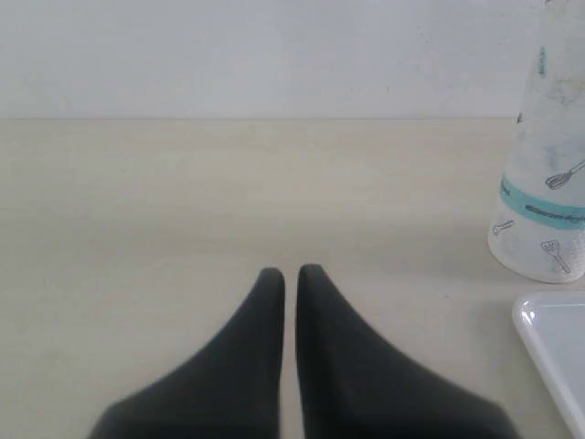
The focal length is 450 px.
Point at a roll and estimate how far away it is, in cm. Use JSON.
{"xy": [547, 175], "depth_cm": 33.5}
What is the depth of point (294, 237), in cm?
43.8
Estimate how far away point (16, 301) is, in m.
0.373
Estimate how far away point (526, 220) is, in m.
0.363
